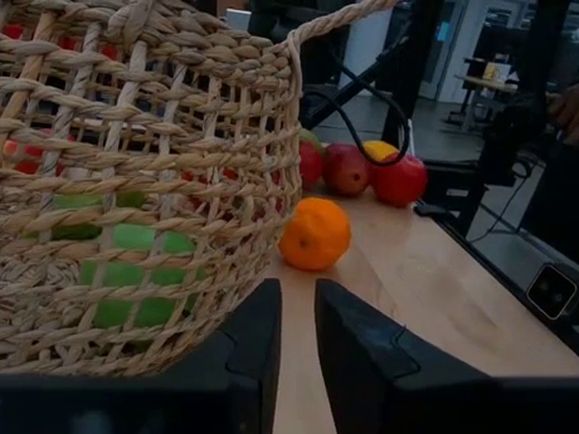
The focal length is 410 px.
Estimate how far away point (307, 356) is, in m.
0.317
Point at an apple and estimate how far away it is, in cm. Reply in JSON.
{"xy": [346, 167], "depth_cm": 62.3}
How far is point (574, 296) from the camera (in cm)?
35.7
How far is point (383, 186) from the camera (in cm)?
61.9
